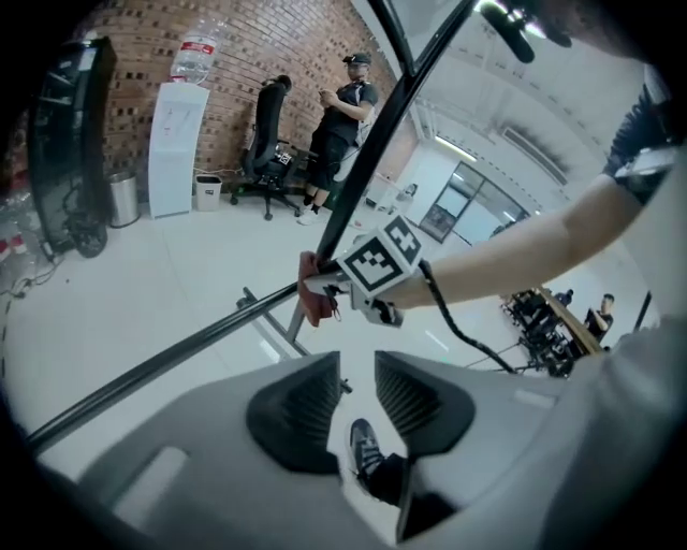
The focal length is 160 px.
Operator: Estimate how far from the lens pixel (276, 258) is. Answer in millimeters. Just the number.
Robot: 925
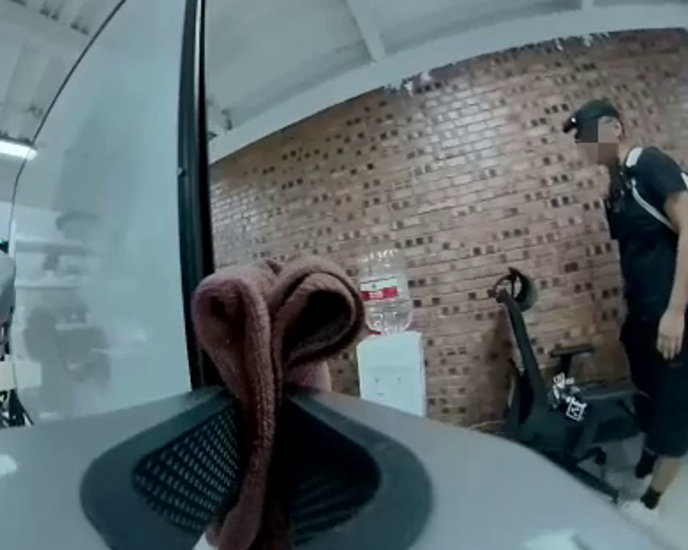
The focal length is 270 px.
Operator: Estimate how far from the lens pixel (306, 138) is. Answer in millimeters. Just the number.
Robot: 1686
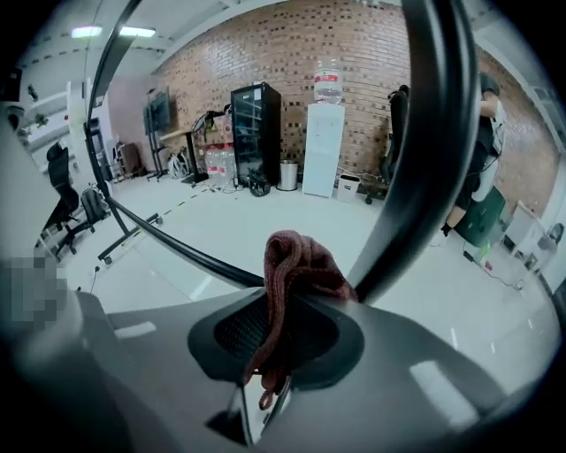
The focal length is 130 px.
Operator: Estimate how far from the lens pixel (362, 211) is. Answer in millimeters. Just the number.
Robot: 1049
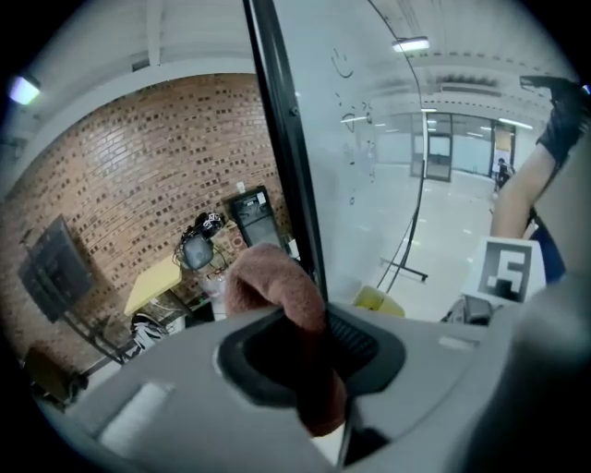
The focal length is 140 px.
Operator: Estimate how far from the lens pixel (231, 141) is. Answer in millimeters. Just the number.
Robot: 1231
